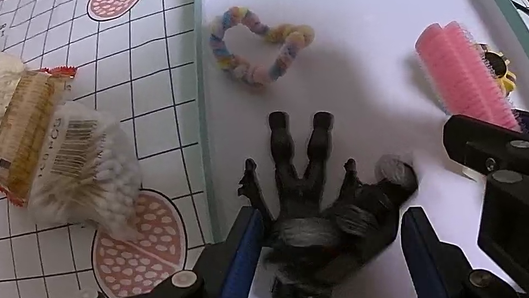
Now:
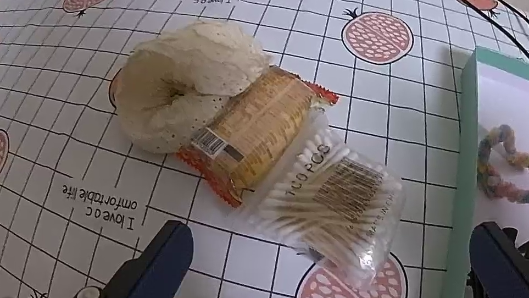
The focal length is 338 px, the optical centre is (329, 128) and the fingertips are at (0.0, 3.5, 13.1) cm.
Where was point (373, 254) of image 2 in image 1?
[114, 199]
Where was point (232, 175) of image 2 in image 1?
[11, 183]
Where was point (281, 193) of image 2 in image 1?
[37, 179]
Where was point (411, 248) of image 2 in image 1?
[175, 177]
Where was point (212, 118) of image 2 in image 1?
out of view
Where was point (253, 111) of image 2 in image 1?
[12, 120]
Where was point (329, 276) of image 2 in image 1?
[110, 237]
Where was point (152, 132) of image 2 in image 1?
out of view
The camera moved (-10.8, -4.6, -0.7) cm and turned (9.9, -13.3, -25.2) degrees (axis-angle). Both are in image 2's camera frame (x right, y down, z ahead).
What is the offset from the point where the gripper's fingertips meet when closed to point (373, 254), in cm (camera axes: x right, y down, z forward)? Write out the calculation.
Same point in image 1: (114, 199)
Lens distortion: too large to triangulate
Estimated depth ~ 16.4 cm
Right of the camera ~ 2.3 cm
Down from the camera ~ 6.4 cm
From the fingertips = (right, down, depth) - fingertips = (2.3, 6.4, 16.4) - (0.0, 3.5, 13.1) = (2.3, 2.9, 3.3) cm
Between the fingers? no
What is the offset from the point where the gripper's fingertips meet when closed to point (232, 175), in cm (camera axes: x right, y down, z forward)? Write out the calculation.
Same point in image 1: (11, 183)
Lens distortion: too large to triangulate
Estimated depth ~ 18.3 cm
Right of the camera ~ -5.4 cm
Down from the camera ~ 2.6 cm
From the fingertips = (right, down, depth) - fingertips = (-5.4, 2.6, 18.3) - (0.0, 3.5, 13.1) = (-5.4, -0.9, 5.2) cm
Between the fingers? no
